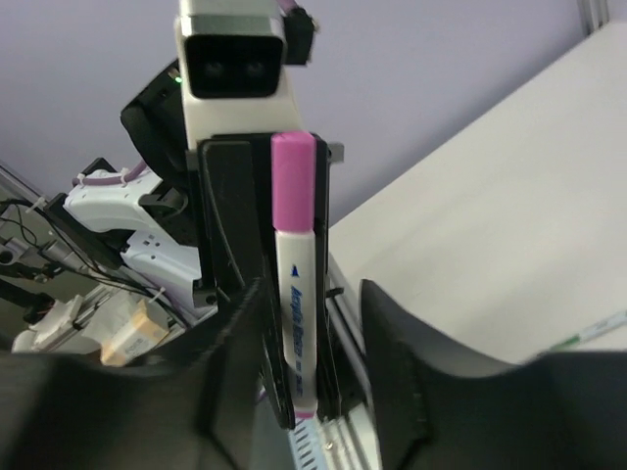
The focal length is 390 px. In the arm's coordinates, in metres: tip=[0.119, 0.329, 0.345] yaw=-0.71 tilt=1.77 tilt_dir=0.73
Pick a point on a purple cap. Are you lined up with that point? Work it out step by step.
Purple cap: at (292, 147)
Going straight down, the gripper lands: below the image
Error right in the image ≈ 0.028 m
Error up in the image ≈ -0.004 m
Image right, in the arm's axes = (cos(yaw), sin(yaw)) = (cos(-0.71), sin(-0.71)) = (0.758, -0.652)
Image up, in the arm's axes = (-sin(yaw), cos(yaw)) = (0.652, 0.758)
Move = error right * image right + error up * image up = 0.028 * (0.758, -0.652) + (-0.004) * (0.652, 0.758) = (0.019, -0.021) m
Target = tip + move = (0.119, 0.329) + (0.019, -0.021) = (0.138, 0.308) m
Length of the move = sqrt(0.019^2 + (-0.021)^2) = 0.028 m
Lined up (within 0.02 m)? 0.028 >= 0.02, so no
